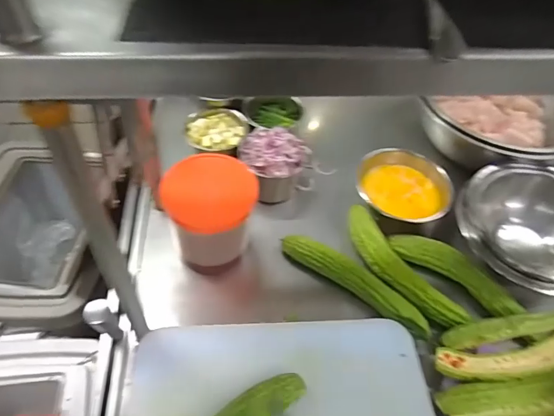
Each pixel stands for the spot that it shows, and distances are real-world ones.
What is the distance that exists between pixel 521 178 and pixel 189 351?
58.4 cm

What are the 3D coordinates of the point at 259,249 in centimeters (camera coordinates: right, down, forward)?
(-3.2, 7.4, 75.3)

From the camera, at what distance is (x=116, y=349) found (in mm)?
621

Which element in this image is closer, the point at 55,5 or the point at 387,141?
the point at 55,5

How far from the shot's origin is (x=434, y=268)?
2.345 feet

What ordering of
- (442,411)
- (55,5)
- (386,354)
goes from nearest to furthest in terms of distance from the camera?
(55,5), (442,411), (386,354)

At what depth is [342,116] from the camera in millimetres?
1042

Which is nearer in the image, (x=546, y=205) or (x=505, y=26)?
(x=505, y=26)

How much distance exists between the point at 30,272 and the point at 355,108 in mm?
895

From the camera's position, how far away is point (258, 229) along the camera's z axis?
0.77 metres

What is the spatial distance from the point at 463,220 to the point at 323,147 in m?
0.45

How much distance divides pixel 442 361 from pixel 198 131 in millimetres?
559

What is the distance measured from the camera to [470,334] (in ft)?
2.01

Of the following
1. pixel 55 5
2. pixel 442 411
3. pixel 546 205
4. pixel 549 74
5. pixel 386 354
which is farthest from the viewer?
pixel 549 74

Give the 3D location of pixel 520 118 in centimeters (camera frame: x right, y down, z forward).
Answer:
(49.1, -18.1, 86.0)

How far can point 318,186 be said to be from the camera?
85.6 centimetres

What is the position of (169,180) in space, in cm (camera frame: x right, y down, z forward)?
(-15.6, -4.0, 61.2)

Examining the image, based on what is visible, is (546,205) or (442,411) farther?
(546,205)

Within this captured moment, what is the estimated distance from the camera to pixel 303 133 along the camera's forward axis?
1070mm

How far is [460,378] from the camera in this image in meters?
0.59

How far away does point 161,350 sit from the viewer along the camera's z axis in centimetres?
61.3

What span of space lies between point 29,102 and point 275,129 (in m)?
0.53

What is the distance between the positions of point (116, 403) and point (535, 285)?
2.093 ft
